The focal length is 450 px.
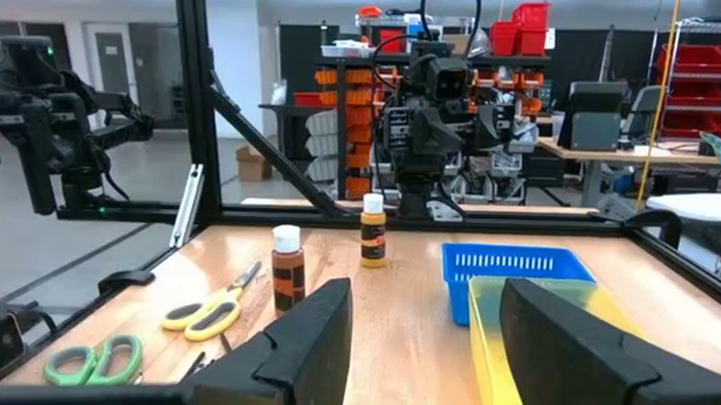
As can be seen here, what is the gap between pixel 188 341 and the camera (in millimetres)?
442

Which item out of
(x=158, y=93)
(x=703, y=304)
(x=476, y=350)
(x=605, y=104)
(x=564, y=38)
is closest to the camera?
(x=476, y=350)

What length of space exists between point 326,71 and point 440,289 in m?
2.293

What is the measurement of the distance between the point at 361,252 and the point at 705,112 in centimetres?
393.6

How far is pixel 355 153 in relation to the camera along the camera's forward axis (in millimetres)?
2817

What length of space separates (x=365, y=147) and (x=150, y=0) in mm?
3191

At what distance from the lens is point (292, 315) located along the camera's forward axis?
0.082 metres

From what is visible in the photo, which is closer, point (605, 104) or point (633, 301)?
point (633, 301)

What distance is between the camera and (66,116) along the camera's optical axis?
71.4 centimetres

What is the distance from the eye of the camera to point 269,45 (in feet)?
14.307

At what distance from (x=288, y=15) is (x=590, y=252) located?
4.176 m

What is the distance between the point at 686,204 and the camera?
194.0 centimetres

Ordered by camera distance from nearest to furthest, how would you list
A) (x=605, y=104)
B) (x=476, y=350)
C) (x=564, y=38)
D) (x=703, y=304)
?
1. (x=476, y=350)
2. (x=703, y=304)
3. (x=605, y=104)
4. (x=564, y=38)

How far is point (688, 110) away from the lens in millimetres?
3396

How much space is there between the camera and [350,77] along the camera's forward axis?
8.475 feet

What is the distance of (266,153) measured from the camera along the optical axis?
759mm

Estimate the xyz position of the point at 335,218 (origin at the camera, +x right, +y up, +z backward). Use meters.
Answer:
(-0.043, -0.028, -0.779)

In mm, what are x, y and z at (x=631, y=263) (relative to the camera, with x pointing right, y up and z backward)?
(395, -89, -624)

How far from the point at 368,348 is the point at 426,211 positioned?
0.378 meters

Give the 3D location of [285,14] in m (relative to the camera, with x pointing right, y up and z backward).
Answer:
(-0.697, 1.769, -4.279)

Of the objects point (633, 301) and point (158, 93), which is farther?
point (158, 93)

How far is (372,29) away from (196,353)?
3.106 m

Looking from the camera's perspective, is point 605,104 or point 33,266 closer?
point 605,104
